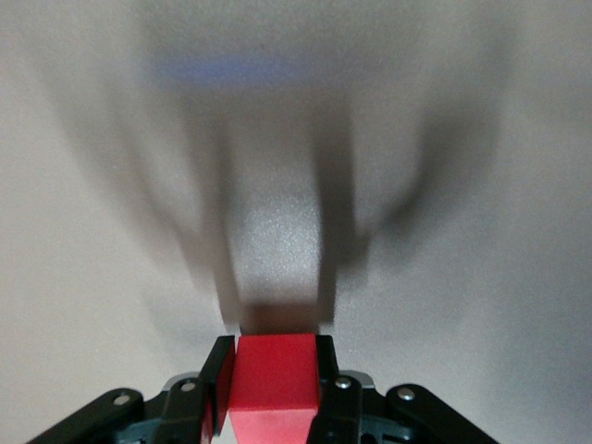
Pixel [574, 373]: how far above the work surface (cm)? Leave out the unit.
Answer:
0.0
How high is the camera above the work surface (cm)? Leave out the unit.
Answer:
11.2
